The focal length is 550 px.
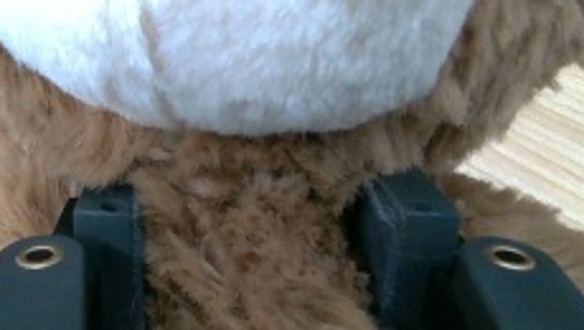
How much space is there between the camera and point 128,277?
0.247 feet

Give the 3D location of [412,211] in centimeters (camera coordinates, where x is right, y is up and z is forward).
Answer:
(1.6, -0.6, 7.9)

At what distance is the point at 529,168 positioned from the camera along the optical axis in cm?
30.4

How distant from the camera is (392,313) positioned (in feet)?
0.271

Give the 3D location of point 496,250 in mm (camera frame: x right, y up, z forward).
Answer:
(26, -11, 79)

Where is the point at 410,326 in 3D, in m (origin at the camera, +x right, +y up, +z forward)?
(0.016, -0.023, 0.084)

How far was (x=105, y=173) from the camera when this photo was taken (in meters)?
0.080

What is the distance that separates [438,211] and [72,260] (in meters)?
0.050

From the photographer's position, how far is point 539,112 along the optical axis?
0.320 meters

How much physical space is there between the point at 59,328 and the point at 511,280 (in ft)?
0.177

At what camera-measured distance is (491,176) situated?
0.303 m

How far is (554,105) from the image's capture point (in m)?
0.322

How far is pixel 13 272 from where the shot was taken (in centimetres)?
6.5

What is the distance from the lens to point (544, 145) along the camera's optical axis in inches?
12.19
